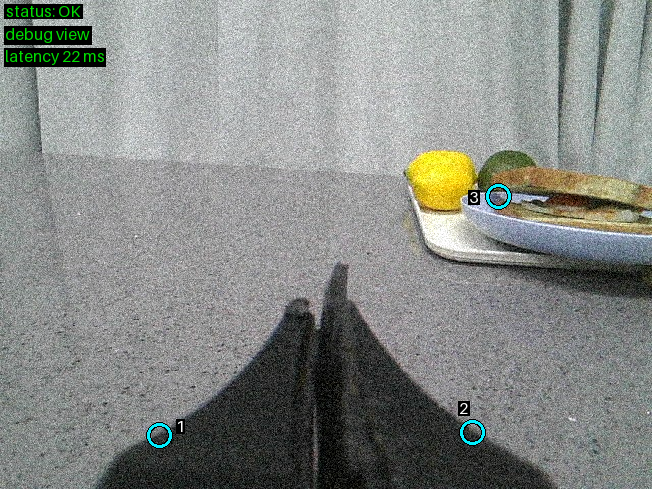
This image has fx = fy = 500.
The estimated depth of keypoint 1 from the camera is 0.06 m.
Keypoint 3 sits 0.56 m from the camera.
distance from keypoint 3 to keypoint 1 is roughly 0.54 m
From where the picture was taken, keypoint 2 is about 0.07 m away.
